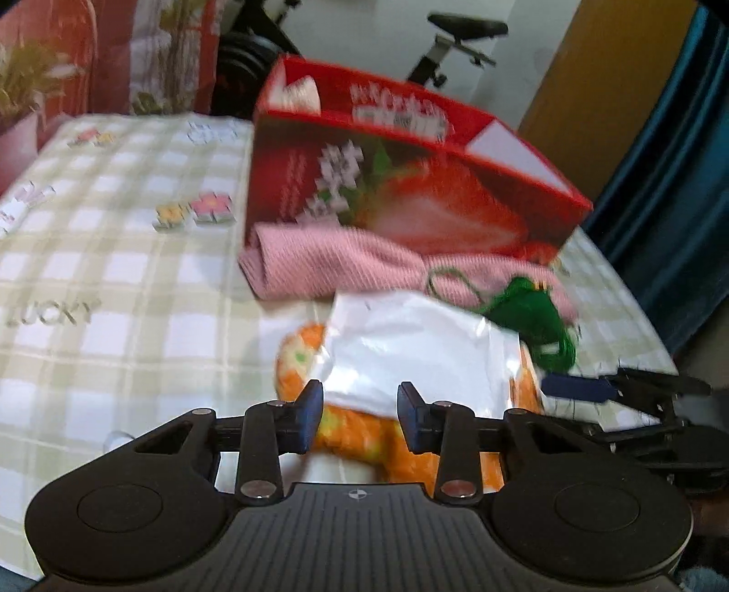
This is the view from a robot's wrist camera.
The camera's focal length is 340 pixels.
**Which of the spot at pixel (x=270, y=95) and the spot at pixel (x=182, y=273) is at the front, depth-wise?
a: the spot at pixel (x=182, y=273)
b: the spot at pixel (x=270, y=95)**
b

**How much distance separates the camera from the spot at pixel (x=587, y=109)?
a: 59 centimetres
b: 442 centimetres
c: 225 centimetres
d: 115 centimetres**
a

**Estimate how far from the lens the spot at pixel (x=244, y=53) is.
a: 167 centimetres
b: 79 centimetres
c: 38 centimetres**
b

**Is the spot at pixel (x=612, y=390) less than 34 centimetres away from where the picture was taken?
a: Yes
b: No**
a

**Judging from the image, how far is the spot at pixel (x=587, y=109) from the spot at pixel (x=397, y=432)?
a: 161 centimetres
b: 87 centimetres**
b

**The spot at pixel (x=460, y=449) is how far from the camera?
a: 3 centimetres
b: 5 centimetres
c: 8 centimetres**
c

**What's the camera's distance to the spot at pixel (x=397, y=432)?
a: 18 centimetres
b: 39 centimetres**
a

